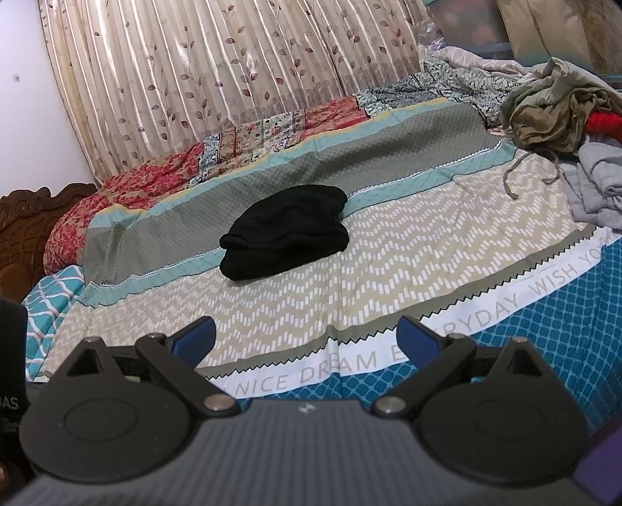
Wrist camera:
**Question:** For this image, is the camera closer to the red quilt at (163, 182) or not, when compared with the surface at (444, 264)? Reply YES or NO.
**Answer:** NO

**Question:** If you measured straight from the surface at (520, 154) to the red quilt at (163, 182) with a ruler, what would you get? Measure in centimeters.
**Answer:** 116.8 cm

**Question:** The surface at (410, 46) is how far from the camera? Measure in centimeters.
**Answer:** 110.6 cm

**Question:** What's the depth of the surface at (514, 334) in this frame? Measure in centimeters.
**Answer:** 19.1 cm

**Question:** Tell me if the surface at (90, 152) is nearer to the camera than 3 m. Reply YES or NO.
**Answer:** YES

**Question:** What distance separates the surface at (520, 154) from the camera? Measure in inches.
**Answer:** 16.4 in

